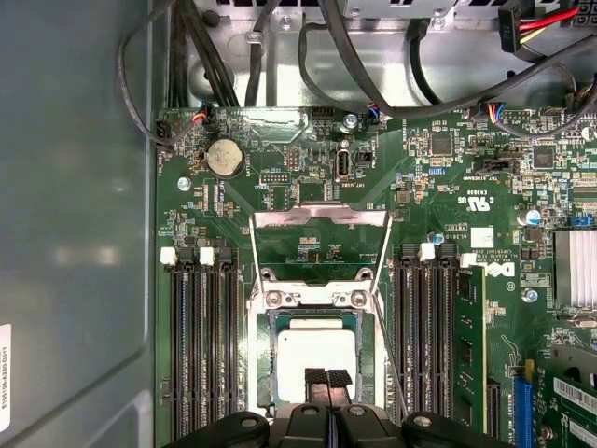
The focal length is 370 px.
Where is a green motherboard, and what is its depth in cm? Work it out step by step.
Position in the image: (295, 195)
Opposite edges: (156, 276), (573, 276)
Span in the image = 573 − 156 = 417 px
Real span ≈ 22.7 cm
Depth = focal length × real span / span in the image = 370 × 22.7 / 417 = 20.1 cm
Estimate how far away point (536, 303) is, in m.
0.206
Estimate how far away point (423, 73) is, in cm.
22.4
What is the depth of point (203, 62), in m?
0.221
